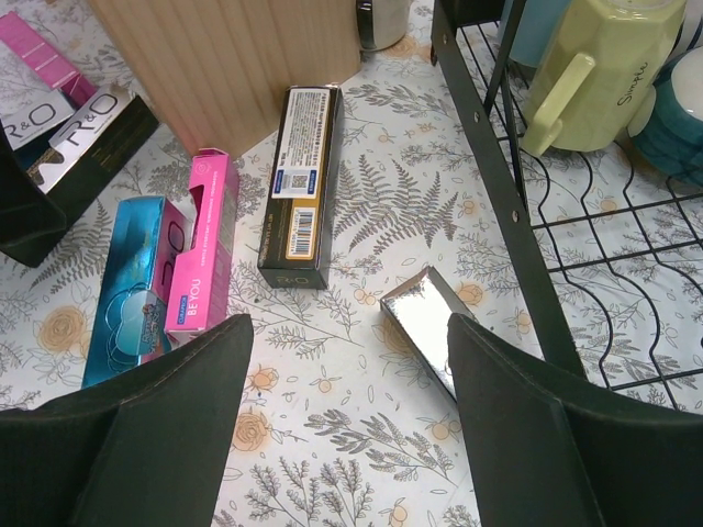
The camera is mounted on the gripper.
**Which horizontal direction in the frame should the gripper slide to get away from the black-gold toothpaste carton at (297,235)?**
right

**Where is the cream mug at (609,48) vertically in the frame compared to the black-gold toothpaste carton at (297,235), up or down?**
up

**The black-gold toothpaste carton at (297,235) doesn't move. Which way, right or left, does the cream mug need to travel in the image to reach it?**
left

